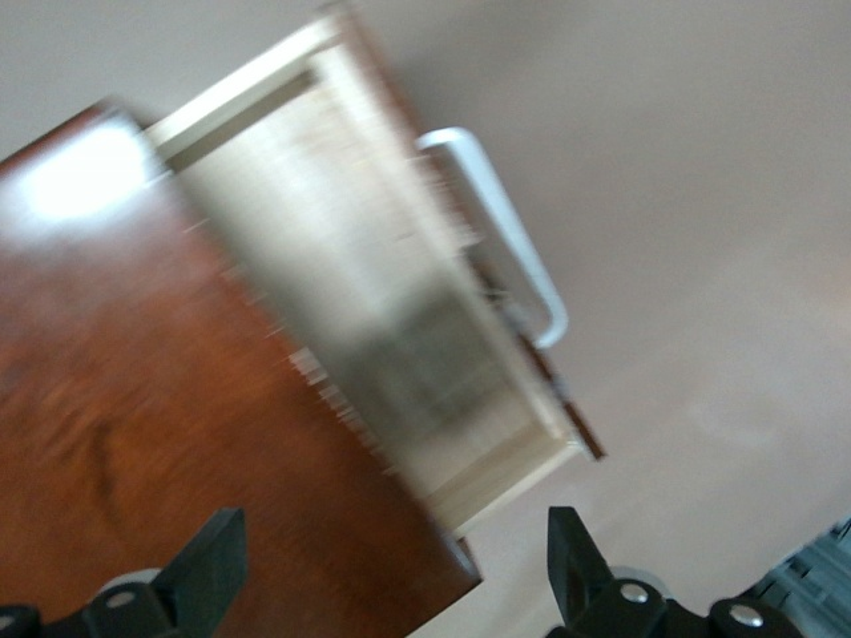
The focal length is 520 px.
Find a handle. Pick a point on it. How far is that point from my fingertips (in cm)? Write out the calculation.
Where the fingertips would meet: pixel (397, 519), depth ~ 16.4 cm
Handle: pixel (456, 140), depth ~ 33.9 cm
Forward = object depth - fingertip depth = 33.9 - 16.4 = 17.5 cm
Right of the fingertips ~ 2.8 cm
Down from the fingertips ~ -18.4 cm
Distance = sqrt(forward**2 + right**2 + down**2) = sqrt(17.5**2 + 2.8**2 + (-18.4)**2) = 25.5 cm
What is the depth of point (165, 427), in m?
0.263
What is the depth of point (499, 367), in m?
0.391
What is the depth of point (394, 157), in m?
0.300
